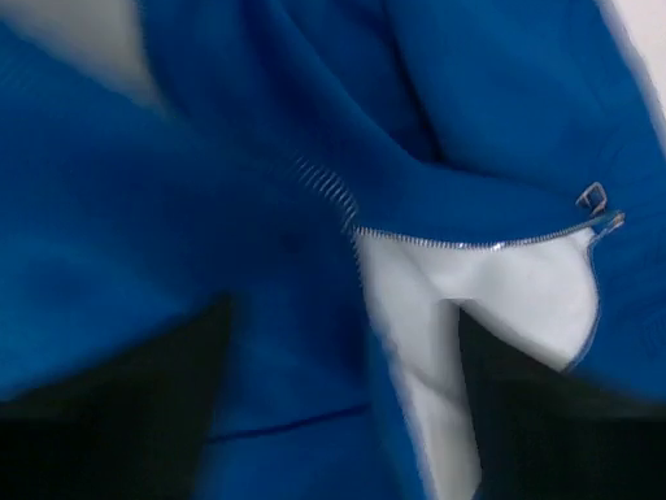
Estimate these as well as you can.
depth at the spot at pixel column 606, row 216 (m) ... 0.356
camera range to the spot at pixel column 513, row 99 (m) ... 0.306
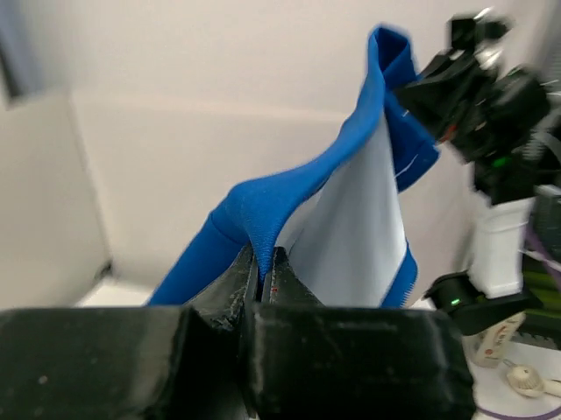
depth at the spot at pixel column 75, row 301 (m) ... 0.964
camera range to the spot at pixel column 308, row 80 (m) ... 0.707
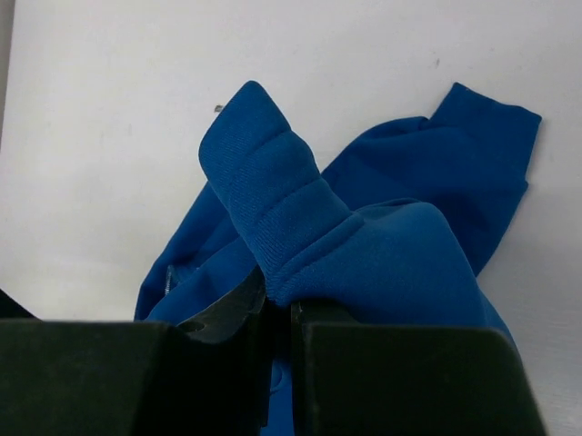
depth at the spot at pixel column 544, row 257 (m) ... 0.301
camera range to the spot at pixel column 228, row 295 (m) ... 0.096
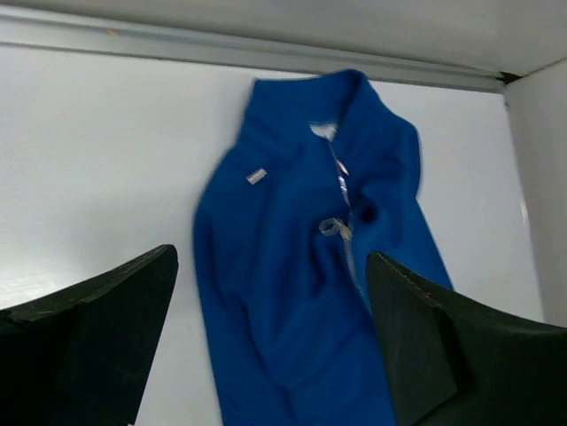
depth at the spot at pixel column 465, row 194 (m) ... 0.652
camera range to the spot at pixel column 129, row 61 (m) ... 0.393
